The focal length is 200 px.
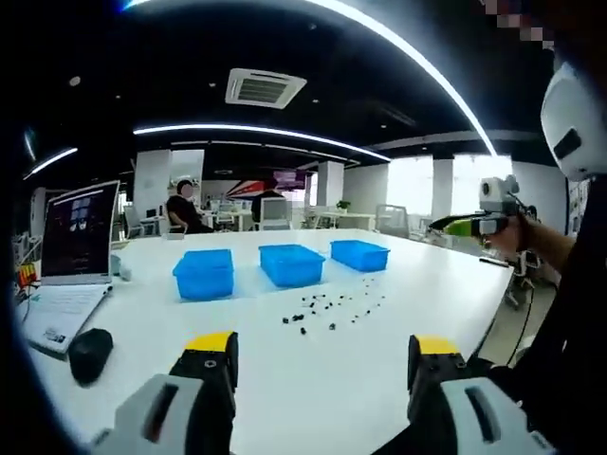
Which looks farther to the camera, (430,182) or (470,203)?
(430,182)

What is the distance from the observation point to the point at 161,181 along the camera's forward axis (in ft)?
12.073

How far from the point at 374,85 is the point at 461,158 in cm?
317.6

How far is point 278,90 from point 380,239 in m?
2.291

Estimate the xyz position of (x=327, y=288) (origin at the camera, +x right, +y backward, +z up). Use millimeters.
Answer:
(22, -410, -89)

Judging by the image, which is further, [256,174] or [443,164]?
[256,174]

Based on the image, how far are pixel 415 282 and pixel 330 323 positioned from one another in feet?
0.920

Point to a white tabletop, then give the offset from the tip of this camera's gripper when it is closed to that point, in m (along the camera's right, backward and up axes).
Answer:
(427, 284), offset (0.276, -0.313, -0.046)

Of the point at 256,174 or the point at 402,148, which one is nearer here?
the point at 402,148

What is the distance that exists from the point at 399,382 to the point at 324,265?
0.415 meters

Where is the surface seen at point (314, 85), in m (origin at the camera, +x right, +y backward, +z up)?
(-0.039, -2.025, 2.134)

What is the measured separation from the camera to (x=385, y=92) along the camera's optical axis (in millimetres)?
2029

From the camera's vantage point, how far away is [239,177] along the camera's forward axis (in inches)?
198.42

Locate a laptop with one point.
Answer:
[68,261]

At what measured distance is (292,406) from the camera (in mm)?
135

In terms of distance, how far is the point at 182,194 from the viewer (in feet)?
7.278

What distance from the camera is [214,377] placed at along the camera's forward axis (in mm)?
59

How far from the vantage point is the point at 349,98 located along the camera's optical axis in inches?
90.99

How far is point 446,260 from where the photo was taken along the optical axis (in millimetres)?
683

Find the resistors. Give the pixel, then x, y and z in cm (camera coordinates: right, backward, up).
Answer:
(326, 307), at (1.6, -32.9, -10.5)
